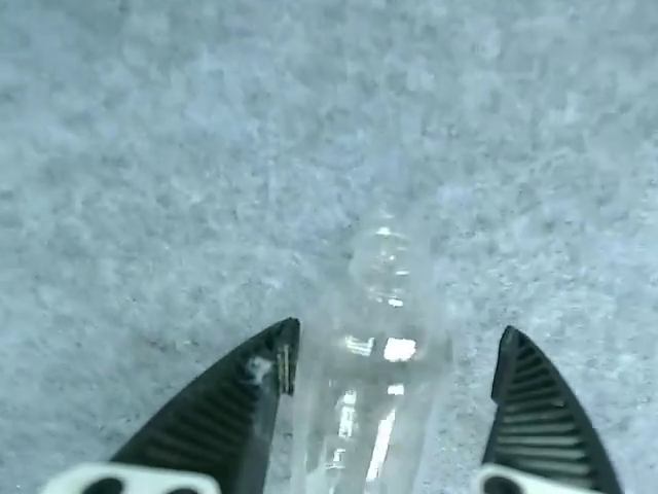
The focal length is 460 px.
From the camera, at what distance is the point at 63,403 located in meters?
0.171

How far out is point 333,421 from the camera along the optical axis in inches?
5.95

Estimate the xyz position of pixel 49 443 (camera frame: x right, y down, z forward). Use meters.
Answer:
(-0.115, 0.077, 0.183)

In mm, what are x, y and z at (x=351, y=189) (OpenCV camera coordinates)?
(3, -16, 125)

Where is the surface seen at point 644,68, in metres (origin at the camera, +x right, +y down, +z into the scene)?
(0.071, -0.042, 0.108)

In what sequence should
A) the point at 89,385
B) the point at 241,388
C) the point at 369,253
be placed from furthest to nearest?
the point at 89,385
the point at 369,253
the point at 241,388

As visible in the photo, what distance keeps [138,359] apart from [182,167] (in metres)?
0.073

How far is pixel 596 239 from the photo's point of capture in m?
0.127

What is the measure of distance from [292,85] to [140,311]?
87mm

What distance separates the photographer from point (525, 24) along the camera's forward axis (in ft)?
0.347

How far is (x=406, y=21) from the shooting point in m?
0.107

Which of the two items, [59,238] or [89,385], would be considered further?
[89,385]

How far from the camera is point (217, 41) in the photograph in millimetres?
112

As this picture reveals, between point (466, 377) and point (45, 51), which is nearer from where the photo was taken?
point (45, 51)

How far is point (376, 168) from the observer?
12.2 cm

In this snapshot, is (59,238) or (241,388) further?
(59,238)

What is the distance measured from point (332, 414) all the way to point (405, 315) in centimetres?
4.3

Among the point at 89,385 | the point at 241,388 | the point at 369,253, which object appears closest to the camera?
the point at 241,388

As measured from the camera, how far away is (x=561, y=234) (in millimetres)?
127

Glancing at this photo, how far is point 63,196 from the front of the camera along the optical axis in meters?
0.133

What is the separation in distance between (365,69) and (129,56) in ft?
0.191

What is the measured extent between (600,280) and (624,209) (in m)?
0.022
